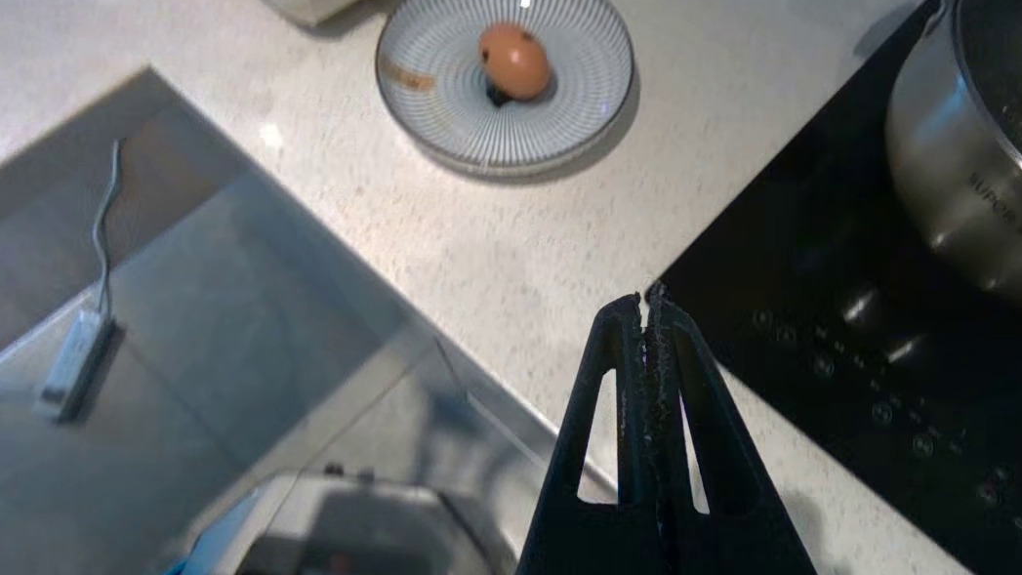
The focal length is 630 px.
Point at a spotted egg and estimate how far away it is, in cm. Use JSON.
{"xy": [512, 60], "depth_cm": 42.3}
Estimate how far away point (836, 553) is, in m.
0.358
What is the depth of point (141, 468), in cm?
117.9
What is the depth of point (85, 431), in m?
1.202
